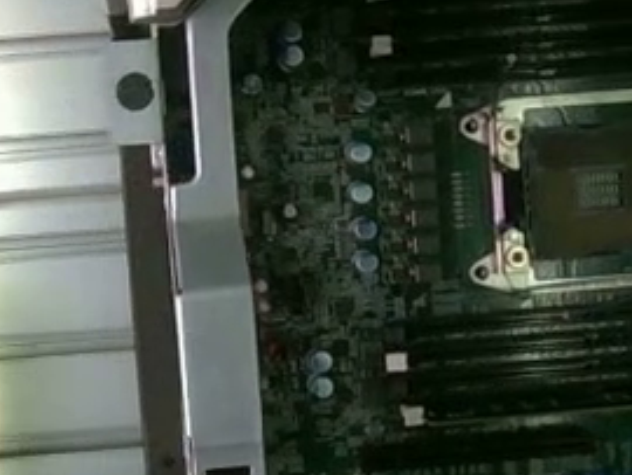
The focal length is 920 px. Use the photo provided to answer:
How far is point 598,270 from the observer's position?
14.65 inches

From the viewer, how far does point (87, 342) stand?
360 millimetres

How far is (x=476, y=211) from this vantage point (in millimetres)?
365

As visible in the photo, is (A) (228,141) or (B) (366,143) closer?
(A) (228,141)

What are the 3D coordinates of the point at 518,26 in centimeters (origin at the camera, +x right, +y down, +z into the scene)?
(7.6, -8.0, 36.6)

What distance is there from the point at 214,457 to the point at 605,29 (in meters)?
0.250

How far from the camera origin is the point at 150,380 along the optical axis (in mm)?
350

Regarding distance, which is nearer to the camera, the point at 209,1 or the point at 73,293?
the point at 209,1

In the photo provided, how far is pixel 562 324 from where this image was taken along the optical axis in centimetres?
37.0

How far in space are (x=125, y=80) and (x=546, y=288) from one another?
0.212m

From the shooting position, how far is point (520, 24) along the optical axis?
36.6cm

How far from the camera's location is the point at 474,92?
364 millimetres

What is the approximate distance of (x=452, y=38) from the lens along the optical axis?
1.185ft

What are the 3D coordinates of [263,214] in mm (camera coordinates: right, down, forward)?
(-21, -9, 352)

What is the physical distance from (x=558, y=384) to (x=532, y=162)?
0.086m

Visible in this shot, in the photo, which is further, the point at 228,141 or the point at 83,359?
the point at 83,359

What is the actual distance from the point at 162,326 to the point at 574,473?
0.170 meters

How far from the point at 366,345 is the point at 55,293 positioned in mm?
124

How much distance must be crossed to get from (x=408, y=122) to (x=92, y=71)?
4.91 inches

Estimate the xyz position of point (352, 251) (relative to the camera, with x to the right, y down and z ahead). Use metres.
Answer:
(0.013, 0.006, 0.357)

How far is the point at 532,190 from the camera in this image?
36.6 cm
